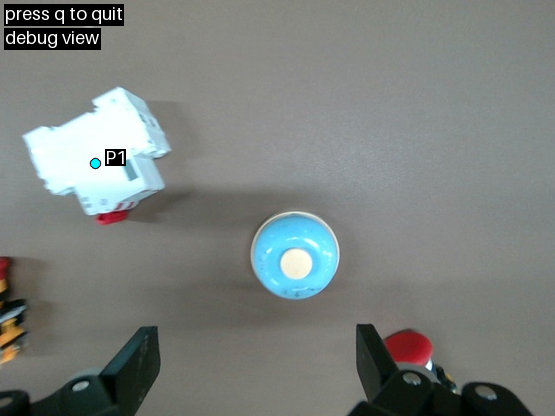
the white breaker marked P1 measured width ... 8.4 cm
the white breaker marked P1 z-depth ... 21.8 cm
